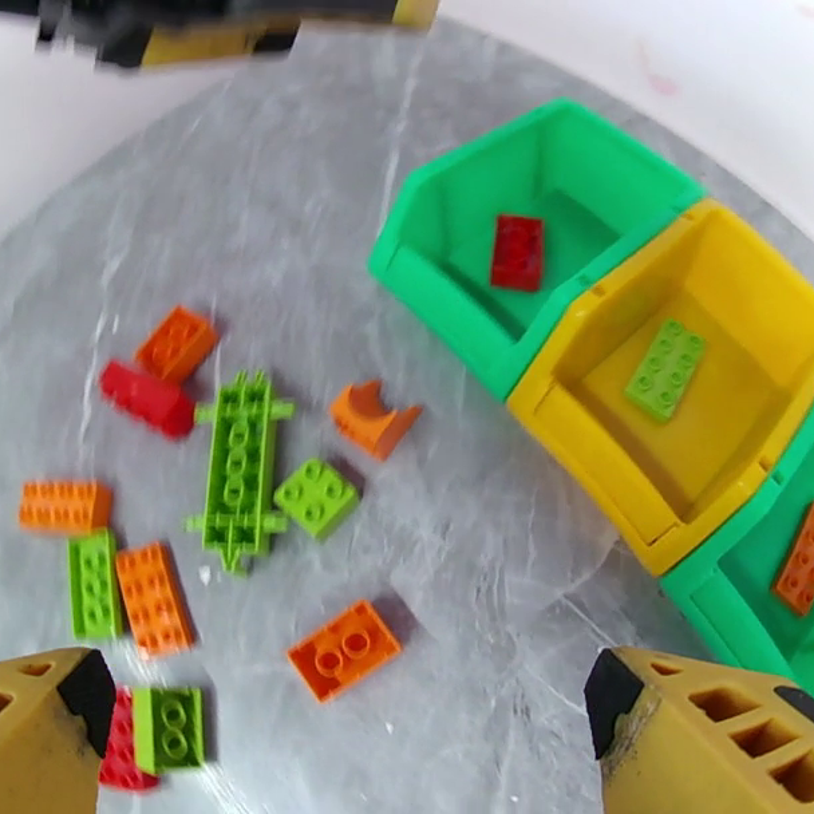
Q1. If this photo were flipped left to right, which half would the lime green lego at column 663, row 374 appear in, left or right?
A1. Left

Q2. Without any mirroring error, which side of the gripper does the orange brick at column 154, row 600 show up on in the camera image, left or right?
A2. Left

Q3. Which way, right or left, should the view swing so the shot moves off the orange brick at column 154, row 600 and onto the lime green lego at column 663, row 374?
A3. Right

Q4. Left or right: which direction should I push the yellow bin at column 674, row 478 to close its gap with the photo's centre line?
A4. Left

